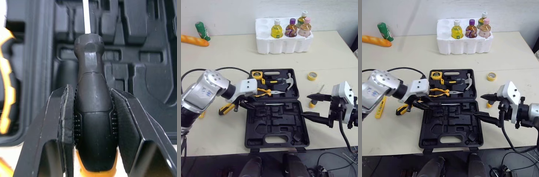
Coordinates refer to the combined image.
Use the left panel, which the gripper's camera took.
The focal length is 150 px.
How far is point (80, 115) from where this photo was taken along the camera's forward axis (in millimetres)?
76

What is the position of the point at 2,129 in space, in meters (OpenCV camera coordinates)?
(-0.075, 0.036, 0.123)

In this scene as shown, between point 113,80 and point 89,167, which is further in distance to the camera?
point 113,80

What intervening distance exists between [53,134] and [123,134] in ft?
0.108

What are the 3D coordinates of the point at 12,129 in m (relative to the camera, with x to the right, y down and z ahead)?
(-0.069, 0.037, 0.129)

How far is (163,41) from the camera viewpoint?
154 millimetres

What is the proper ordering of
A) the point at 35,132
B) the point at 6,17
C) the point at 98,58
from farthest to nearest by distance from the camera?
the point at 6,17, the point at 98,58, the point at 35,132

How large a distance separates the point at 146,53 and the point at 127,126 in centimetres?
11.2

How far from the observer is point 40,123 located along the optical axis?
58 millimetres

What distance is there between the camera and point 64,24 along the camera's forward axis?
0.470 feet

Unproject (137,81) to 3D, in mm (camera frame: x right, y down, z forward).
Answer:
(48, -7, 144)

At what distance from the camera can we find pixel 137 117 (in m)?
0.062

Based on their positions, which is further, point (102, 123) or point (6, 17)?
point (6, 17)

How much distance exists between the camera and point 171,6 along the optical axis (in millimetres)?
157

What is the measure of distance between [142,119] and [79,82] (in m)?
0.043

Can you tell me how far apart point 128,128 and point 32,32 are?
0.127 meters

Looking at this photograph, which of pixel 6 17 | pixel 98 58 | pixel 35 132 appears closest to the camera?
pixel 35 132

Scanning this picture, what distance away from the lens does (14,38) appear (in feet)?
0.461

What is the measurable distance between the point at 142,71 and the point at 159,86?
0.88 inches

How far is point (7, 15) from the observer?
0.461 feet

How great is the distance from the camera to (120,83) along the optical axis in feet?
0.473

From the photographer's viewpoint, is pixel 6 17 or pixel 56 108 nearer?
pixel 56 108

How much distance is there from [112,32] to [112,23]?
0.037ft
